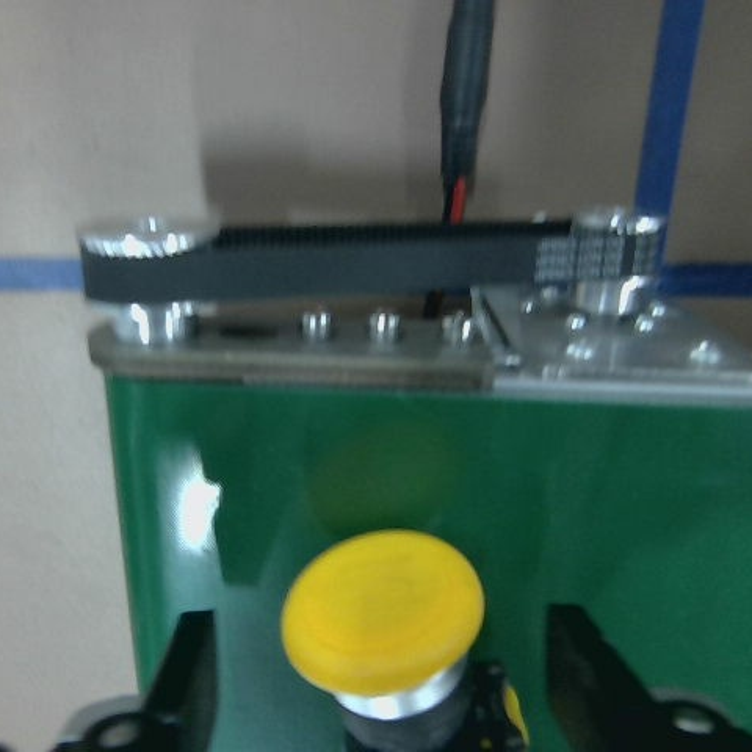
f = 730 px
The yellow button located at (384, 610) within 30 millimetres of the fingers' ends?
Yes
